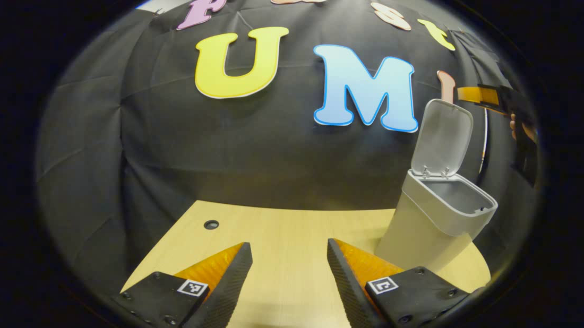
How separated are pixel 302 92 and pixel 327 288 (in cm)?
62.5

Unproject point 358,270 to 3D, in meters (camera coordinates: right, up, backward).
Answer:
(0.043, -0.077, -0.082)

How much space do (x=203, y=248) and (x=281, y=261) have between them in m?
0.236

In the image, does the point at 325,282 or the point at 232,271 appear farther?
the point at 325,282

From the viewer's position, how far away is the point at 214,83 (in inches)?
18.06

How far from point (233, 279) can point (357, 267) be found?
0.266ft

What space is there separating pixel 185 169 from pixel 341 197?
618 mm

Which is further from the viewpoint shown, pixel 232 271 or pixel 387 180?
pixel 387 180

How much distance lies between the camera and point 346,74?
455 mm

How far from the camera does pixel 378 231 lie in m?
0.504

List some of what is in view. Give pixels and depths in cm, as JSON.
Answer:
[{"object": "tall grey plastic bin", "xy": [426, 229], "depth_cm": 21.1}, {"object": "pale wood-grain worktop", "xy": [288, 229], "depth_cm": 52.8}]

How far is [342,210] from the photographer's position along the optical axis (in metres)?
0.631

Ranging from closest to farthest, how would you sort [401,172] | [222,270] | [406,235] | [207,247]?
[222,270]
[406,235]
[207,247]
[401,172]

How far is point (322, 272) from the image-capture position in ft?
1.165

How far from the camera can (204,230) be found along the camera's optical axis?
47.4 centimetres

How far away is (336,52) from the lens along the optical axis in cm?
43.3

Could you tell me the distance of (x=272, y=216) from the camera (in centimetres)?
58.9

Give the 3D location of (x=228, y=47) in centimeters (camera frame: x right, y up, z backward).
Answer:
(-21.7, 46.4, -42.5)
